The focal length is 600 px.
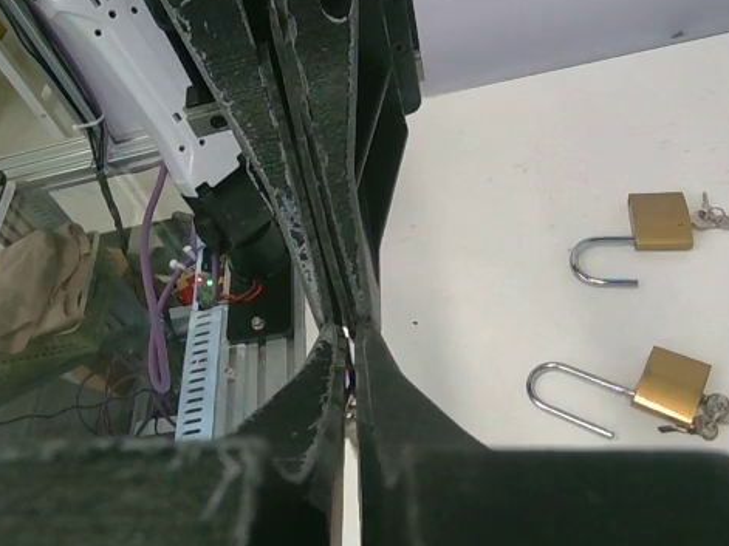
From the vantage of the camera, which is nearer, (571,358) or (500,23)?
(571,358)

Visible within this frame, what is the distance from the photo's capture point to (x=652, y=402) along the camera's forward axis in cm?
47.5

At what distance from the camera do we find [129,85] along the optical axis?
48.2cm

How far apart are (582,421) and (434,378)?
5.09 inches

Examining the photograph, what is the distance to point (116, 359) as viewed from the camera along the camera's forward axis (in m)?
0.96

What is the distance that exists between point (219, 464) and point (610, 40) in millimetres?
945

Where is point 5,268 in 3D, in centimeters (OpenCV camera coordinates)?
(-60.8, -0.8, 100.6)

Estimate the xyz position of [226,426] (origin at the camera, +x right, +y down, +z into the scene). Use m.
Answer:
(-0.128, 0.143, 0.561)

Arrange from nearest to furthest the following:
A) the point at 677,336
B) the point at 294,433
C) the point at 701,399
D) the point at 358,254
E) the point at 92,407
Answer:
1. the point at 294,433
2. the point at 358,254
3. the point at 701,399
4. the point at 677,336
5. the point at 92,407

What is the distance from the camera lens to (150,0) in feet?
0.50

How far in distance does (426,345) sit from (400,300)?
0.194 ft

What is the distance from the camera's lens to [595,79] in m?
0.75

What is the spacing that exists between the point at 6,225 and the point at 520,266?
2.824 ft

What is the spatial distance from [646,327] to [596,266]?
0.08 meters

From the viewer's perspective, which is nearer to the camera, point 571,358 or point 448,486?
point 448,486

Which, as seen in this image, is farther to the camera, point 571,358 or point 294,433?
point 571,358

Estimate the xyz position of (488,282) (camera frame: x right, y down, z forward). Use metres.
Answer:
(0.122, 0.009, 0.595)

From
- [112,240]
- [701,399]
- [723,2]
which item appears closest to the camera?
[701,399]

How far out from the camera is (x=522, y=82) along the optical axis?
0.77 meters

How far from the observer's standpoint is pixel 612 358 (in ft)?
1.71

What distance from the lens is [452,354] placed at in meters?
0.56

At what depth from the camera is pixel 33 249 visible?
101.5 cm

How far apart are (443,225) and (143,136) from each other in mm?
492
